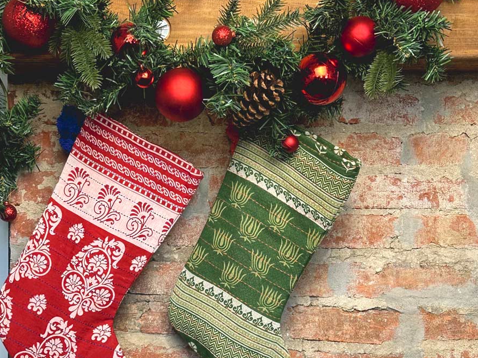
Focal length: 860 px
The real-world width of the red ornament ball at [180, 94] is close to 0.07 metres.
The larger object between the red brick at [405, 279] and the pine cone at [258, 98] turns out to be the red brick.
